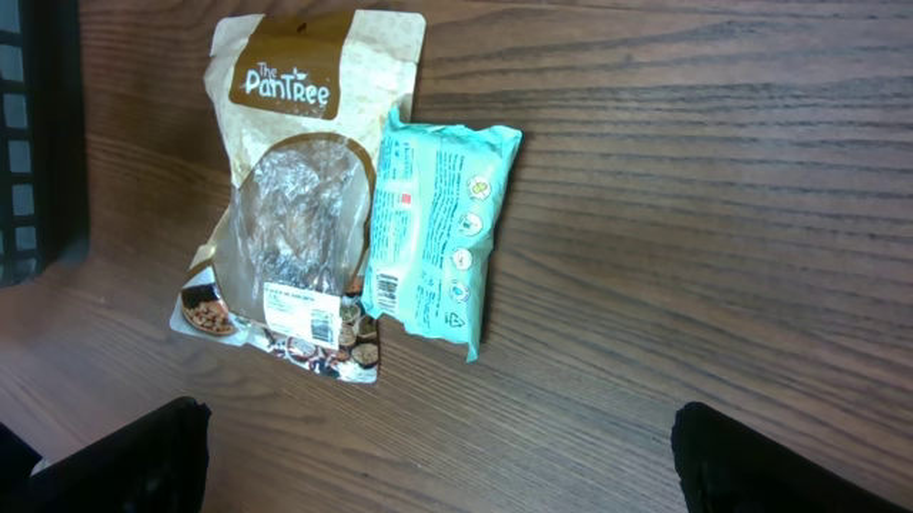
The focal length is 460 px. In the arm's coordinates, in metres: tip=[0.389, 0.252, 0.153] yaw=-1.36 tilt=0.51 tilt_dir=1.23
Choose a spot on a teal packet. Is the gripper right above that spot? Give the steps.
Teal packet: pixel (435, 235)
Where the gripper would land: (587, 274)
Gap right in the picture ≈ -0.076 m
Gap up in the picture ≈ 0.018 m
Picture right, in the arm's axes = (cos(yaw), sin(yaw)) = (cos(-1.36), sin(-1.36)) = (0.209, -0.978)
Picture up, in the arm's axes = (-sin(yaw), cos(yaw)) = (0.978, 0.209)
Move = gap right · picture right + gap up · picture up = -0.076 · (0.209, -0.978) + 0.018 · (0.978, 0.209) = (0.002, 0.078) m
Goal = tip + move = (0.389, 0.252) + (0.002, 0.078) = (0.391, 0.330) m
Length of the move = √(0.002² + 0.078²) = 0.078 m
Lined up (within 0.02 m)? 0.078 ≥ 0.02, so no
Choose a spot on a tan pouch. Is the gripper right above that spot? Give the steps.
Tan pouch: pixel (301, 187)
Where the gripper would land: (587, 274)
Gap right in the picture ≈ -0.166 m
Gap up in the picture ≈ 0.042 m
Picture right, in the arm's axes = (cos(yaw), sin(yaw)) = (cos(-1.36), sin(-1.36)) = (0.209, -0.978)
Picture up, in the arm's axes = (-sin(yaw), cos(yaw)) = (0.978, 0.209)
Move = gap right · picture right + gap up · picture up = -0.166 · (0.209, -0.978) + 0.042 · (0.978, 0.209) = (0.006, 0.171) m
Goal = tip + move = (0.389, 0.252) + (0.006, 0.171) = (0.395, 0.423) m
Length of the move = √(0.006² + 0.171²) = 0.171 m
Lined up (within 0.02 m)? 0.171 ≥ 0.02, so no
